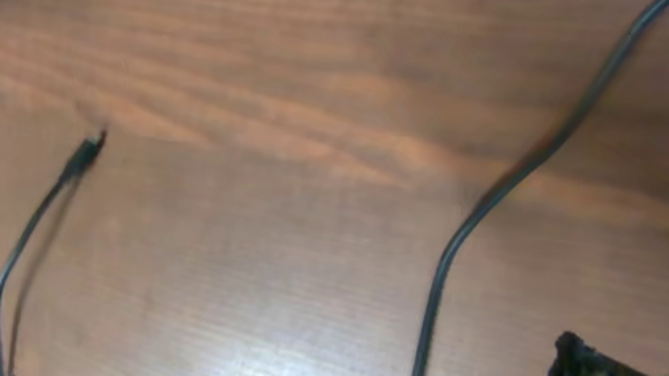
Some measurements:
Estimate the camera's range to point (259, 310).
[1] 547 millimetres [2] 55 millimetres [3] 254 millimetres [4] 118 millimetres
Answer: [3] 254 millimetres
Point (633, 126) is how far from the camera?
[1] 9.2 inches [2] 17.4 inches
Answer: [1] 9.2 inches
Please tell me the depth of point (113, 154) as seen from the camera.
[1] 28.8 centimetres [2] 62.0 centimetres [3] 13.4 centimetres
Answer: [1] 28.8 centimetres
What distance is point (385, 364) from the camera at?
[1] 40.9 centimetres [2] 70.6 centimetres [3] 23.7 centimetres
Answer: [3] 23.7 centimetres
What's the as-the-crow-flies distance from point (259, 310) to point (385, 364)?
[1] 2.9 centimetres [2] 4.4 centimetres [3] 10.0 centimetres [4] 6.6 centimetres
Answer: [4] 6.6 centimetres
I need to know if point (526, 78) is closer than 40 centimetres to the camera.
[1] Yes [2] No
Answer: [1] Yes
